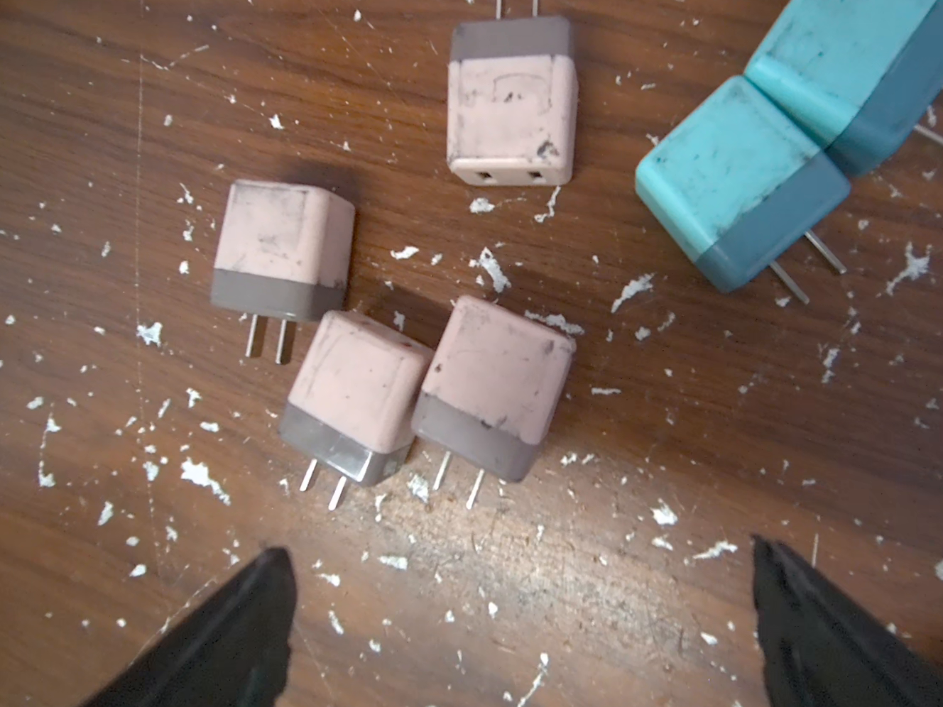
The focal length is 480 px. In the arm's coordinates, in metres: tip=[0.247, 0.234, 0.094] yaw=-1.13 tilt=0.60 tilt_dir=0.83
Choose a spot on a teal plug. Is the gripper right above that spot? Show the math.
Teal plug: at (738, 184)
Where the gripper would land: (559, 477)
Gap right in the image ≈ 0.055 m
Gap up in the image ≈ 0.087 m
Image right, in the arm's axes = (cos(yaw), sin(yaw)) = (cos(-1.13), sin(-1.13)) = (0.427, -0.904)
Image up, in the arm's axes = (-sin(yaw), cos(yaw)) = (0.904, 0.427)
Move = gap right · image right + gap up · image up = 0.055 · (0.427, -0.904) + 0.087 · (0.904, 0.427) = (0.102, -0.013) m
Goal = tip + move = (0.247, 0.234) + (0.102, -0.013) = (0.349, 0.221) m
Distance to move = √(0.102² + (-0.013)²) = 0.103 m
Lined up (within 0.02 m)? 0.103 ≥ 0.02, so no
